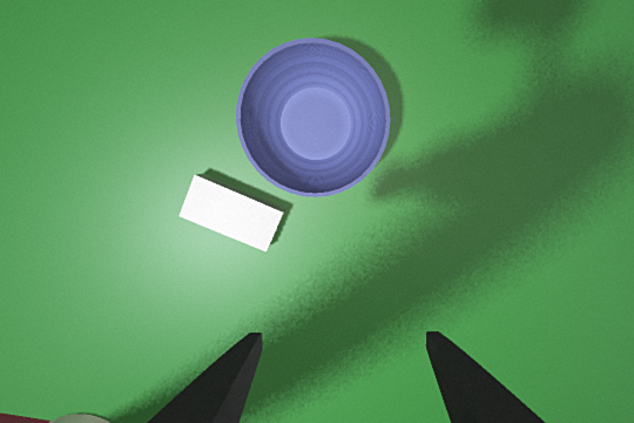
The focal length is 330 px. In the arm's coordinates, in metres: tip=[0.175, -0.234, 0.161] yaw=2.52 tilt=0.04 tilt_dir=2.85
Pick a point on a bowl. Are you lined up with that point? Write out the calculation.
Bowl: at (312, 118)
Spot straight below the gripper: (336, 238)
Error right in the image ≈ -0.018 m
Error up in the image ≈ 0.102 m
Image right, in the arm's axes = (cos(yaw), sin(yaw)) = (cos(2.52), sin(2.52)) = (-0.813, 0.582)
Image up, in the arm's axes = (-sin(yaw), cos(yaw)) = (-0.582, -0.813)
Move = error right · image right + error up · image up = -0.018 · (-0.813, 0.582) + 0.102 · (-0.582, -0.813) = (-0.045, -0.093) m
New position = tip + move = (0.175, -0.234) + (-0.045, -0.093) = (0.130, -0.327) m
Distance to move = √((-0.045)² + (-0.093)²) = 0.103 m
Lined up (within 0.02 m)? 0.103 ≥ 0.02, so no
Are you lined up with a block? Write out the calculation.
Block: at (231, 212)
Spot straight below the gripper: (336, 238)
Error right in the image ≈ -0.083 m
Error up in the image ≈ 0.028 m
Image right, in the arm's axes = (cos(yaw), sin(yaw)) = (cos(2.52), sin(2.52)) = (-0.813, 0.582)
Image up, in the arm's axes = (-sin(yaw), cos(yaw)) = (-0.582, -0.813)
Move = error right · image right + error up · image up = -0.083 · (-0.813, 0.582) + 0.028 · (-0.582, -0.813) = (0.051, -0.071) m
New position = tip + move = (0.175, -0.234) + (0.051, -0.071) = (0.226, -0.305) m
Distance to move = √(0.051² + (-0.071)²) = 0.087 m
Lined up (within 0.02 m)? 0.087 ≥ 0.02, so no
